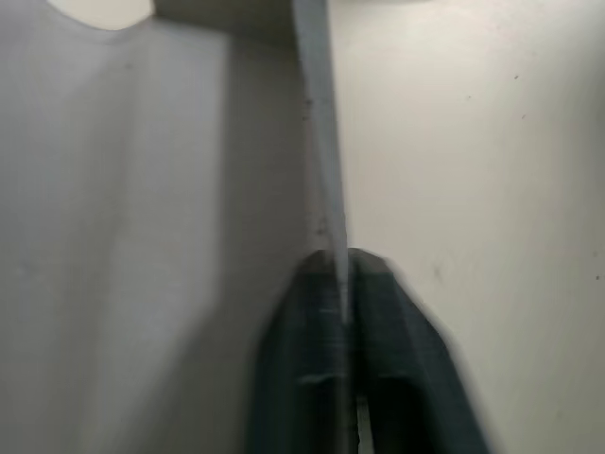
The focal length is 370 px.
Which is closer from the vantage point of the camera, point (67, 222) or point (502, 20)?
point (67, 222)

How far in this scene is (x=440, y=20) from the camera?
0.158m

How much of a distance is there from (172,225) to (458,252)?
0.086m

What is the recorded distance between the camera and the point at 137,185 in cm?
10.5

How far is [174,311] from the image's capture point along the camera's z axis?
9.1cm

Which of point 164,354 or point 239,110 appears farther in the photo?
point 239,110

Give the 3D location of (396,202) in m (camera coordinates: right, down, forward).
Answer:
(0.030, -0.008, 0.120)

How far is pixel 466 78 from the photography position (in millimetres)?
148

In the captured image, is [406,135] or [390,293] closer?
[390,293]

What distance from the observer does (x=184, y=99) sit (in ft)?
0.398

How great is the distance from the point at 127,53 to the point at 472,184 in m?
0.127

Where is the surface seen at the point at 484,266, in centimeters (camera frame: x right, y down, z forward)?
(5.7, 1.2, 11.6)

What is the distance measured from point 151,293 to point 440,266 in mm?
83

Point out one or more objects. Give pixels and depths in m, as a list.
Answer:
- case (143,237): 0.098 m

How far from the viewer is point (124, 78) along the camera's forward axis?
123mm

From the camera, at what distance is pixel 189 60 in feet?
0.423

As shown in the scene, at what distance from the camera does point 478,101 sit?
0.144 metres

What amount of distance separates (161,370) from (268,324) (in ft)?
0.114
